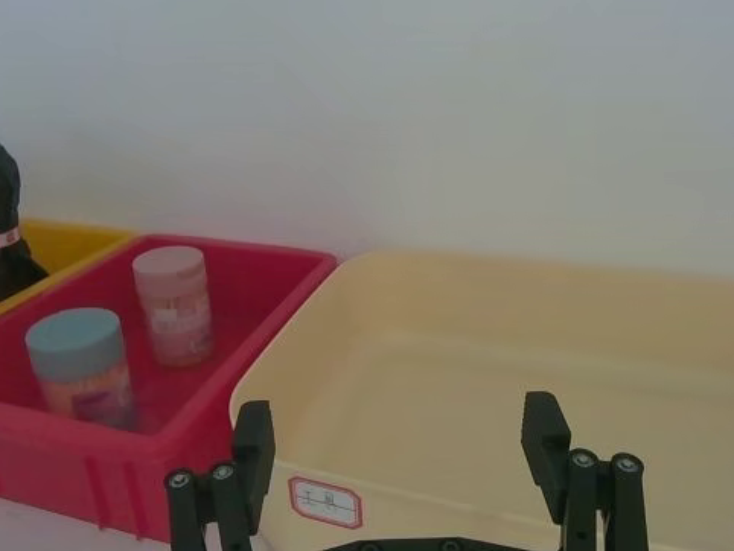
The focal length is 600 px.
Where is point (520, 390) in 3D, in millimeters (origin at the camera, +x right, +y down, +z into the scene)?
(107, 81, 417)

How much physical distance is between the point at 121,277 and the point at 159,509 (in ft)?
0.758

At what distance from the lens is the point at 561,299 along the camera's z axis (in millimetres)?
427

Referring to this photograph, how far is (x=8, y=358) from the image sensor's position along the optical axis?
0.375 metres

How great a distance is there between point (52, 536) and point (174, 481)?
0.721 ft

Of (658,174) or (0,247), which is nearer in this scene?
(658,174)

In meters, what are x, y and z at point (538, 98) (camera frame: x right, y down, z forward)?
(0.111, -0.115, 0.388)

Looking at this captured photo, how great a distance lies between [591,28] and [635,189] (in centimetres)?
10.7

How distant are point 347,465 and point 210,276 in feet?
0.700

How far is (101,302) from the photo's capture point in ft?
1.475

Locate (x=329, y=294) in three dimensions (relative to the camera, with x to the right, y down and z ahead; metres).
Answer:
(-0.025, 0.013, 0.405)

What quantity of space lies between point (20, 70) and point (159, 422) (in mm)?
322

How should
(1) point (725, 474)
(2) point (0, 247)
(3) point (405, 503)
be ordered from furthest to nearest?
(2) point (0, 247) → (1) point (725, 474) → (3) point (405, 503)

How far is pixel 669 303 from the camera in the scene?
0.404 m

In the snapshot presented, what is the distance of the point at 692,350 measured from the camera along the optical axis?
0.406 m

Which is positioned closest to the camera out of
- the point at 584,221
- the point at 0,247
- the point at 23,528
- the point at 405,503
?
the point at 405,503

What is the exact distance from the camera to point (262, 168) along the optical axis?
47.0 centimetres

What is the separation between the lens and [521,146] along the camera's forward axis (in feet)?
1.329

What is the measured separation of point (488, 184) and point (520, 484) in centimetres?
20.2

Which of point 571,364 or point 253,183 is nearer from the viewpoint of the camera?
point 571,364

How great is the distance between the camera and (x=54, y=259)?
1.743 ft

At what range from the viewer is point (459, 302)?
452 mm

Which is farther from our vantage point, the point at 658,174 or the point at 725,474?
the point at 658,174
